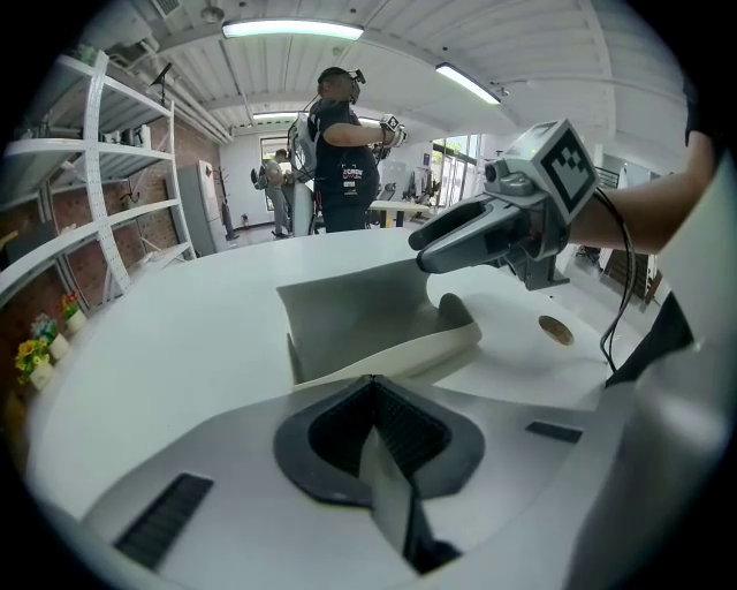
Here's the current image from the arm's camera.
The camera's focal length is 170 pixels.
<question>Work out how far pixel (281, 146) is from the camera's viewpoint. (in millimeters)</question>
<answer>about 3647 mm</answer>
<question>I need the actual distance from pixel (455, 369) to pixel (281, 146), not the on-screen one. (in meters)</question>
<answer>about 5.946 m</answer>
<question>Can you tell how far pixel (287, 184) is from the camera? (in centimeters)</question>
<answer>about 200.2 cm</answer>
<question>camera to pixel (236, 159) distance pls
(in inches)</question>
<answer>about 124.5 in</answer>
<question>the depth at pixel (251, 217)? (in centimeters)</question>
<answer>about 404.1 cm</answer>
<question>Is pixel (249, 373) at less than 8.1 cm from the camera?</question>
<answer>no</answer>
